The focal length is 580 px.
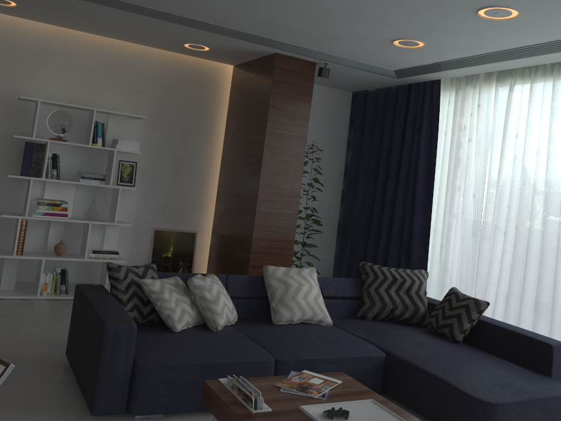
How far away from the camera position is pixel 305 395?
2.82m

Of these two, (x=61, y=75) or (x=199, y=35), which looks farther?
(x=61, y=75)

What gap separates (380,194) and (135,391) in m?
3.90

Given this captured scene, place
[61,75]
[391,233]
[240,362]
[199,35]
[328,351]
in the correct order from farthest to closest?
1. [391,233]
2. [61,75]
3. [199,35]
4. [328,351]
5. [240,362]

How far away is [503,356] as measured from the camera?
4.11 metres

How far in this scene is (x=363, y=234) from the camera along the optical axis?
6607mm

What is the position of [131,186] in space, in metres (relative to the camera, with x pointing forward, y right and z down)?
(5.97, -1.53, -0.26)

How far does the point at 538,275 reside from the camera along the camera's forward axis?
4594 mm

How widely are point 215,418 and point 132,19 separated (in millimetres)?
3430

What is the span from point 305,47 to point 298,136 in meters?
0.92

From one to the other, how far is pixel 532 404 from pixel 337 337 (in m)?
1.28

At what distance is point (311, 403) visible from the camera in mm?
2739

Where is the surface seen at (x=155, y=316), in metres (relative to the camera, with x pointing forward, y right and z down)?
(3.88, -0.81, 0.68)

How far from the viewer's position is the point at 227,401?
8.71 feet

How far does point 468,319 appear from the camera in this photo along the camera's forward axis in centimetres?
427

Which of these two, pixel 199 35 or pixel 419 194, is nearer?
pixel 199 35

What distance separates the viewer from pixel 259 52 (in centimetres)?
545

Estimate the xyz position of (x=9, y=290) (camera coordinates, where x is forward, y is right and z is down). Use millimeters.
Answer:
(5546, -2512, 735)

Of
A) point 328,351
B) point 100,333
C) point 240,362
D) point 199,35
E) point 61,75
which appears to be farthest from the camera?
point 61,75

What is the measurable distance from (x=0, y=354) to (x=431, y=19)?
361 cm

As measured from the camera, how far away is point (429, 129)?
582 cm

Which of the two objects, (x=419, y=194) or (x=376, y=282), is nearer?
(x=376, y=282)

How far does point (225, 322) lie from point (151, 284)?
0.55 meters
